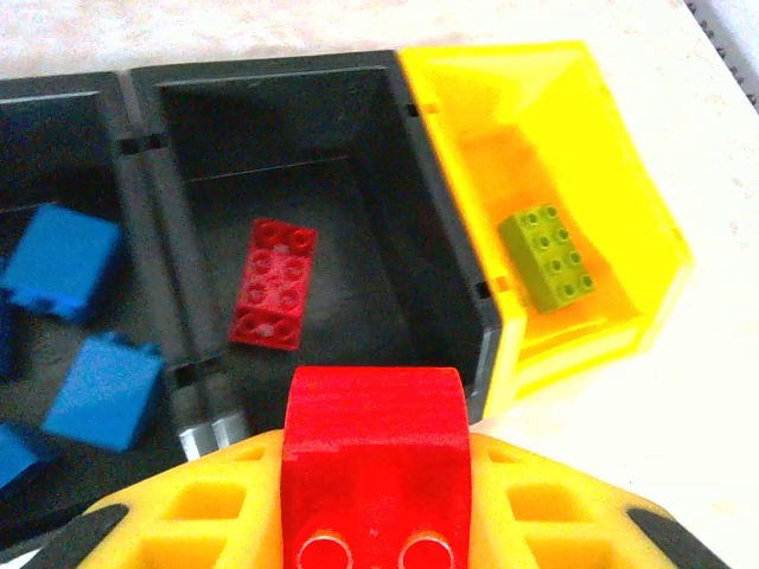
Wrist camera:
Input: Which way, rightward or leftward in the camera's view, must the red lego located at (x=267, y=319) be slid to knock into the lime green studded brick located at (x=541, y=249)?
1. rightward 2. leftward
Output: 1
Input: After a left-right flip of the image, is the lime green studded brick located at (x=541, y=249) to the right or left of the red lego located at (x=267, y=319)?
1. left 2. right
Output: 1
